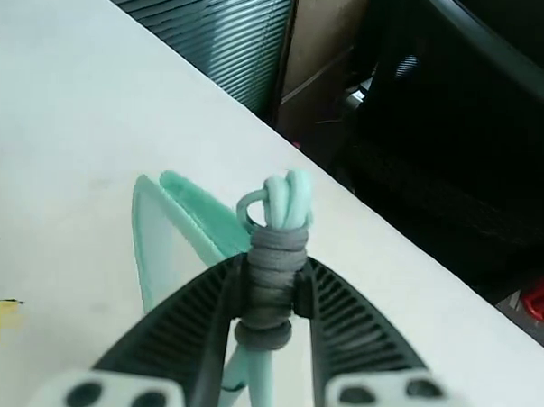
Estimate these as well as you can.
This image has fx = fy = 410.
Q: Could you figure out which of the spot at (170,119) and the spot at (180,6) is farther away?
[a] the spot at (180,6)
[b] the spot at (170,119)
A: a
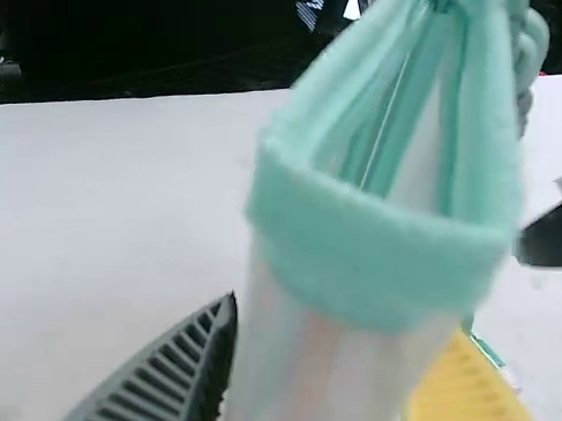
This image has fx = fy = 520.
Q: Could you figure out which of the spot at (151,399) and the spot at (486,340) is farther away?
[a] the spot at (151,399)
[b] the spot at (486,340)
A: b
